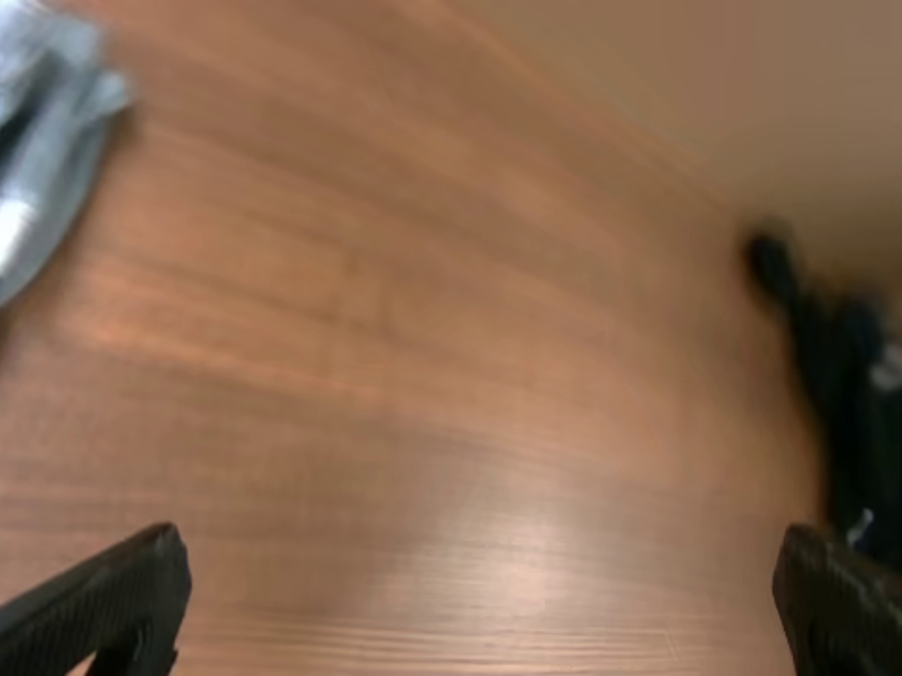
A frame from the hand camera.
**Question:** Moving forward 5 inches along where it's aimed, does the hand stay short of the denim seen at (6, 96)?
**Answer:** yep

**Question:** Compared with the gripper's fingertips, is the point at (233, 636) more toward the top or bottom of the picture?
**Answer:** The point at (233, 636) is closer to the bottom edge than the gripper's fingertips.

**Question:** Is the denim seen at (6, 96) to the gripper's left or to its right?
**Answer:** Should be left.

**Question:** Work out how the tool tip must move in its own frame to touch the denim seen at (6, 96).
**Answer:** Shift 7.5 inches to the left, 2.1 inches up and 7.4 inches forward.

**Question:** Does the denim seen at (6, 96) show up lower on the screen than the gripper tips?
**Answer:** Nope.

